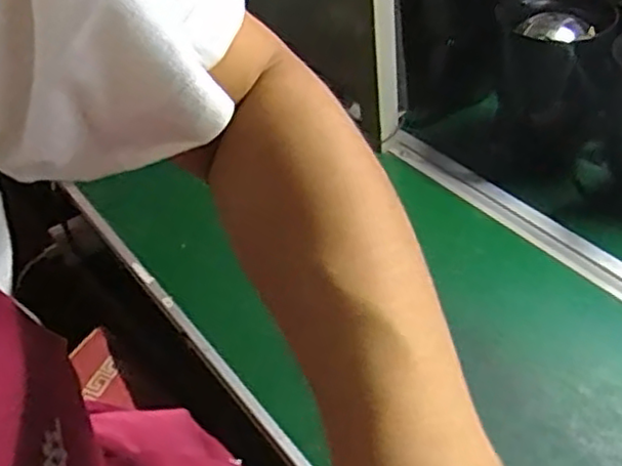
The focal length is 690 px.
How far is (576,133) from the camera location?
73.7 cm

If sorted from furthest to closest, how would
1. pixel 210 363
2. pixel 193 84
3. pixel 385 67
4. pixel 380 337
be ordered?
pixel 385 67
pixel 210 363
pixel 193 84
pixel 380 337

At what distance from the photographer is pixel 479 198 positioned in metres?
0.78

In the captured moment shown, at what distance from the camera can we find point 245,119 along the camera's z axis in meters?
0.28

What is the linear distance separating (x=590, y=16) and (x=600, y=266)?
27.4 cm

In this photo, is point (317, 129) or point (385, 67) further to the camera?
point (385, 67)

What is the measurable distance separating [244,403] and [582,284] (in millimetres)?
347

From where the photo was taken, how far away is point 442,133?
880mm

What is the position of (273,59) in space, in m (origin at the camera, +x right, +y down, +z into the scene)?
(-0.017, -0.078, 0.307)

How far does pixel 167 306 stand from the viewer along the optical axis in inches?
28.03

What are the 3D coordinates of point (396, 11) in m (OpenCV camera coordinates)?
(0.096, -0.251, 0.755)

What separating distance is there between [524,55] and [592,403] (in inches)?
15.55

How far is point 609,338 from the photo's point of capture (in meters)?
0.61

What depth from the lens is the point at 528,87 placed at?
775 mm

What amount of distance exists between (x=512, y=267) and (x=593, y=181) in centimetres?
14.6

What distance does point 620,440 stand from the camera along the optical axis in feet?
1.77

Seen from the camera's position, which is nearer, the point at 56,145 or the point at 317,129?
the point at 56,145

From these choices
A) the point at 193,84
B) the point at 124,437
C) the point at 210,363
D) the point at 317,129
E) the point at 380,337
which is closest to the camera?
the point at 380,337

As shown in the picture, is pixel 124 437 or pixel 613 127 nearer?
pixel 124 437

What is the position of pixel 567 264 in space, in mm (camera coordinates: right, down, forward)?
(265, 33, 690)

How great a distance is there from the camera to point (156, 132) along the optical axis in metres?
0.25

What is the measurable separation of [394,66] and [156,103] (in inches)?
23.21

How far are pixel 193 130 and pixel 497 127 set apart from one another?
63.3 centimetres
